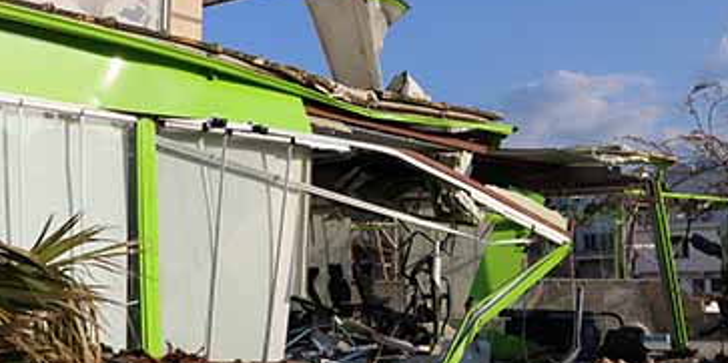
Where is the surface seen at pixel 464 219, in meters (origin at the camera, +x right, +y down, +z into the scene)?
(1.10, 0.42, 11.91)

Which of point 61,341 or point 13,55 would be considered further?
point 13,55

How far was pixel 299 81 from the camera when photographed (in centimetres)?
952

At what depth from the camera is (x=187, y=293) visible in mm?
8765

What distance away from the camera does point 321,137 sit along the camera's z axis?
30.8ft

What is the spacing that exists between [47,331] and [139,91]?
15.4 feet

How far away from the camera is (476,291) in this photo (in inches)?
596

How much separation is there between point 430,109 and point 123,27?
11.4 feet

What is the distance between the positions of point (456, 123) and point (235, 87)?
2734 millimetres

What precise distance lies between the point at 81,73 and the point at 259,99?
1591 mm

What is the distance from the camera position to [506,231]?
14426mm

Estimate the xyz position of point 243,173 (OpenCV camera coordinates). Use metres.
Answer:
(-0.98, -0.06, 9.12)

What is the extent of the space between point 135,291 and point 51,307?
4.41 m

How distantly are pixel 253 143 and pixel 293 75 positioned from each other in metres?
0.73

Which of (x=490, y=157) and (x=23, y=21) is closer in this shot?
(x=23, y=21)

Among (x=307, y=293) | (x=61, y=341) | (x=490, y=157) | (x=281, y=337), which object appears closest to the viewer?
(x=61, y=341)

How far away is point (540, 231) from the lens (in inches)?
401

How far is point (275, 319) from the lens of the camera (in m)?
9.34

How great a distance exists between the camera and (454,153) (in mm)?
10991

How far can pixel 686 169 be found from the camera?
85.1 feet

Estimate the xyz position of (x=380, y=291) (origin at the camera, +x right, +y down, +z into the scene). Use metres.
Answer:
(0.24, 1.63, 16.21)

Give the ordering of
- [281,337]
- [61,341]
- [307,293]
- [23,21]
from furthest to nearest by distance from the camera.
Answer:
[307,293] → [281,337] → [23,21] → [61,341]

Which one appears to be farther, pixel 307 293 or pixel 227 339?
pixel 307 293
